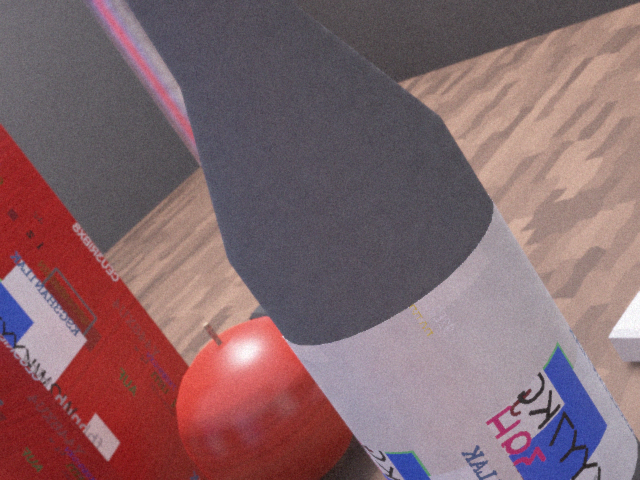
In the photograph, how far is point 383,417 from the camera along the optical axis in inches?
9.55

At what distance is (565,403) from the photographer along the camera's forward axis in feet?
0.808

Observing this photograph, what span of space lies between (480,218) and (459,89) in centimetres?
52.8

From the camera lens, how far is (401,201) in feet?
0.731

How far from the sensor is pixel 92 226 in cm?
94.5

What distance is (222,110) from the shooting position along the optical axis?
22.5cm

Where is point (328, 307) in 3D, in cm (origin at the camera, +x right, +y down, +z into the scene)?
(0.2, 1.5, 23.0)

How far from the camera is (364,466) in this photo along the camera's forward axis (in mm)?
411

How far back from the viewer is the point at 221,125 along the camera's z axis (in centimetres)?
22.6

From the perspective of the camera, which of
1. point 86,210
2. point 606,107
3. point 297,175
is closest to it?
point 297,175

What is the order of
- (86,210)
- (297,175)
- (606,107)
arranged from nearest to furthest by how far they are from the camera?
(297,175), (606,107), (86,210)

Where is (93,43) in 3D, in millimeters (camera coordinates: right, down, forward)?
(-207, -179, 967)

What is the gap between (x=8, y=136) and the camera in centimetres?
44.1

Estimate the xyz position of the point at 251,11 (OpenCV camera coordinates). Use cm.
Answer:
(-1.4, -4.8, 22.0)

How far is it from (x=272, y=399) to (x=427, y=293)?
0.172m

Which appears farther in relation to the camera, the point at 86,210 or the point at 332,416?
the point at 86,210

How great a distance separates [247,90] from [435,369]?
0.240ft

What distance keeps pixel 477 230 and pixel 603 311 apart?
7.43 inches

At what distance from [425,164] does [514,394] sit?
0.057 m

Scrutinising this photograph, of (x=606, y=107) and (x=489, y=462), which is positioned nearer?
(x=489, y=462)

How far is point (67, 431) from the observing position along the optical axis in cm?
41.9

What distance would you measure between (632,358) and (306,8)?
567 millimetres

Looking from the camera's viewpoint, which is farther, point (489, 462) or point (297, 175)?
point (489, 462)
